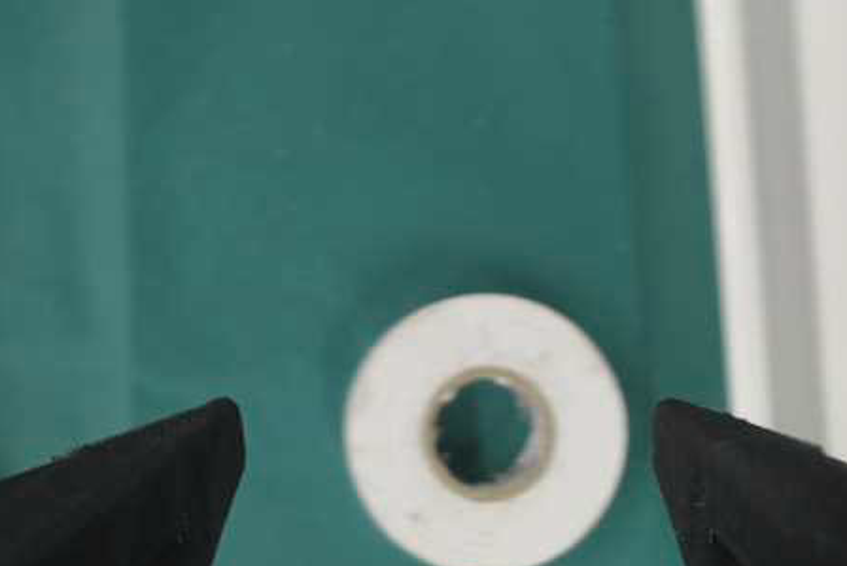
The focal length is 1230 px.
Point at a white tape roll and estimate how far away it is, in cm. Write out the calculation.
Pixel: (484, 432)
Edges: (386, 334), (584, 532)
Size in the image = sqrt((584 - 386)^2 + (532 - 334)^2) = 280 px
Actual size ≈ 7.5 cm
Distance = focal length * actual size / size in the image = 1230 * 7.5 / 280 = 32.9 cm
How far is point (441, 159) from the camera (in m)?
0.34
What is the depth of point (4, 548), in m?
0.10
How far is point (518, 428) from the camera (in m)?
0.34
